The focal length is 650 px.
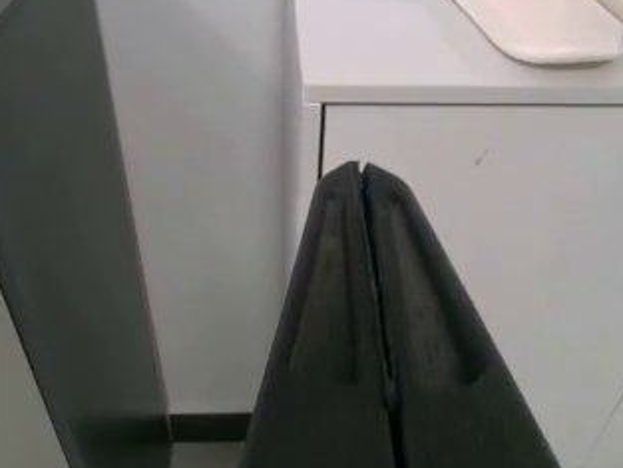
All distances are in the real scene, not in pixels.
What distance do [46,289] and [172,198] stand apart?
0.250 metres

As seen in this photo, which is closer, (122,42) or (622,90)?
(622,90)

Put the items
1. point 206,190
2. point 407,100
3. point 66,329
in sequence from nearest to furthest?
point 407,100 < point 66,329 < point 206,190

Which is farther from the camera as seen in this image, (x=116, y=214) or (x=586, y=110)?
(x=116, y=214)

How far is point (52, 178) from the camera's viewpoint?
1.346ft

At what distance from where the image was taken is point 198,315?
2.527 feet

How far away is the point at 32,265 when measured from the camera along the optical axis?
37.7 cm

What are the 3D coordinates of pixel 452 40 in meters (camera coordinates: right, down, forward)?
(0.071, -0.097, 0.323)

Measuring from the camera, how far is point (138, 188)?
63.5 cm

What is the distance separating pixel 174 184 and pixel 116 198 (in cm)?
6.4

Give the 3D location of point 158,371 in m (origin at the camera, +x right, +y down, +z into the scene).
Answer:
(-0.190, 0.170, 0.809)

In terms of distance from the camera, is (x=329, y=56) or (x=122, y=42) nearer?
(x=329, y=56)

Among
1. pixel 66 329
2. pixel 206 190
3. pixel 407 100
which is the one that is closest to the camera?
pixel 407 100

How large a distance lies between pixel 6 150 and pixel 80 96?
0.474 feet

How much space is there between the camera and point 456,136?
1.024 ft

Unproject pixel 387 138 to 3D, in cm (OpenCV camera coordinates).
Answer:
(3.6, -4.6, 31.0)

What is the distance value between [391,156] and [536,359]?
0.685 ft

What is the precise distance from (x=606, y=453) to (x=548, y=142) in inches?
13.95

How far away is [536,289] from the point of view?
39.1cm

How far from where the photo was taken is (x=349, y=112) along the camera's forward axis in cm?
30.0

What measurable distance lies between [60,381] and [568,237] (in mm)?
335

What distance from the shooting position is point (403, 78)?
11.65 inches

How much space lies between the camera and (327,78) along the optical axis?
293mm
